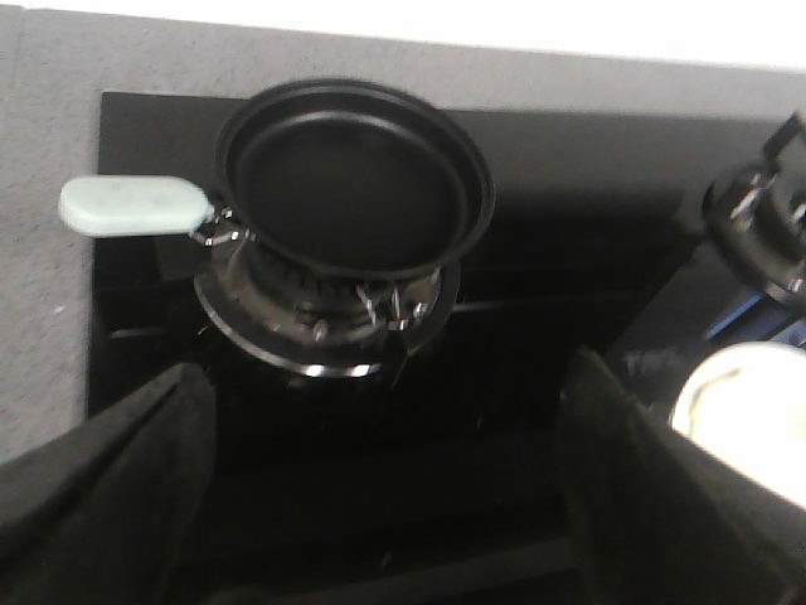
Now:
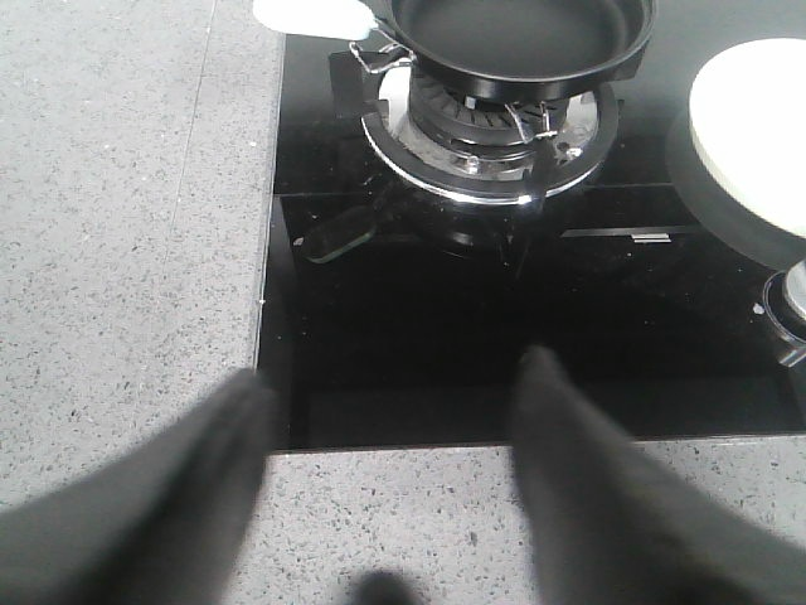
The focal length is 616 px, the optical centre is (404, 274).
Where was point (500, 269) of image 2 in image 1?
[353, 453]
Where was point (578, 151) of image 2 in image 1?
[424, 311]
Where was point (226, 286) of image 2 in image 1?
hidden
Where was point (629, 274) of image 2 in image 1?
[477, 445]
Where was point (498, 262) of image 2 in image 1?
[350, 445]
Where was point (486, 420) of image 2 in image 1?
out of view
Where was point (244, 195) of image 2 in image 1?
[50, 381]
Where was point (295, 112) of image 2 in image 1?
[112, 266]
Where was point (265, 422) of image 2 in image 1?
on the gripper
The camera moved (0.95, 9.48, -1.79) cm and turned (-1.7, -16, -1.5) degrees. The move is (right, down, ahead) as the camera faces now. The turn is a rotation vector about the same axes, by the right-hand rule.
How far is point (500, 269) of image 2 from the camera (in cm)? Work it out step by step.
In image 1: (353, 453)
Lens distortion: small
Corrected for the turn = (353, 453) rotated by (1.7, 16, 1.5) degrees = (522, 437)
Disparity in y = 437 - 269 = 168 px
Pixels from centre = 437 - 274 = 163 px
Depth = (focal length · move down - pixels from centre · move ahead) / disparity = (616 · 9.48 - 163 · (-1.79)) / 168 = (5839.68 - (-291.77)) / 168 = 6131.45 / 168 = 36.5 cm
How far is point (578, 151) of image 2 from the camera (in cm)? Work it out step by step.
In image 1: (424, 311)
Lens distortion: small
Corrected for the turn = (424, 311) rotated by (1.7, 16, 1.5) degrees = (602, 297)
Disparity in y = 297 - 151 = 146 px
Pixels from centre = 297 - 274 = 23 px
Depth = (focal length · move down - pixels from centre · move ahead) / disparity = (616 · 9.48 - 23 · (-1.79)) / 146 = (5839.68 - (-41.17)) / 146 = 5880.85 / 146 = 40.3 cm
